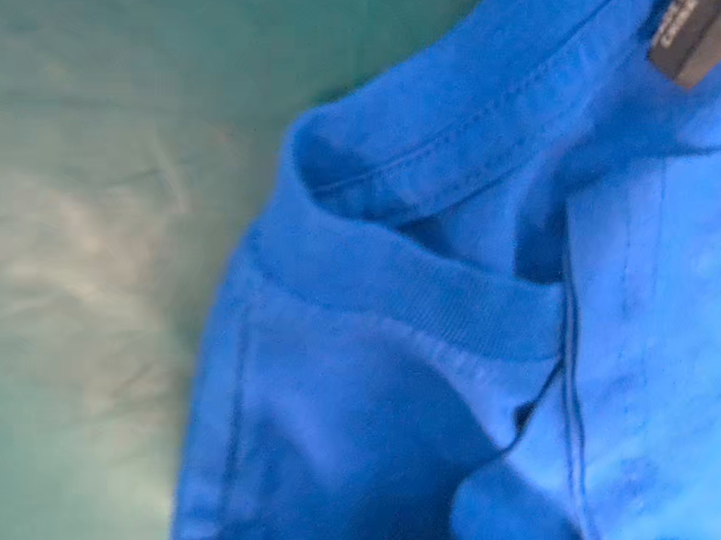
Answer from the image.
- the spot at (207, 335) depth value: 96 mm
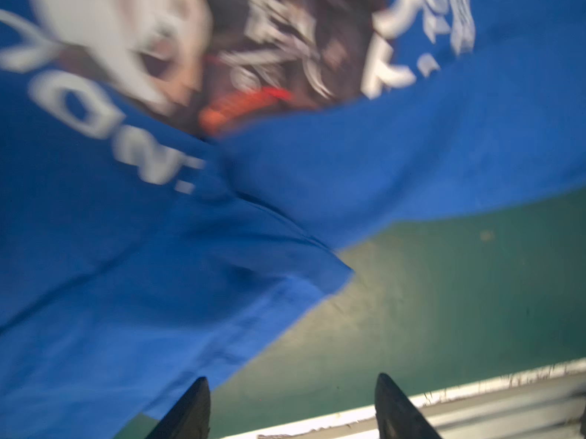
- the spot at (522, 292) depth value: 208 mm
